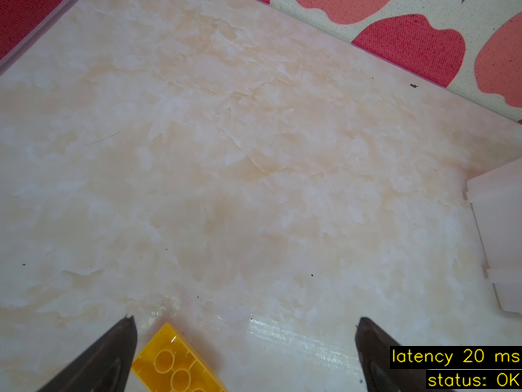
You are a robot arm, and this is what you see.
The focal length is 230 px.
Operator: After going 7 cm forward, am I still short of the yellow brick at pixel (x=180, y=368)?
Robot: No
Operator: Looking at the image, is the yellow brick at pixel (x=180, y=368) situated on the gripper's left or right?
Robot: left
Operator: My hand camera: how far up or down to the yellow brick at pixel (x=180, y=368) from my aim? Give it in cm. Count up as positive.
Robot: -7.8
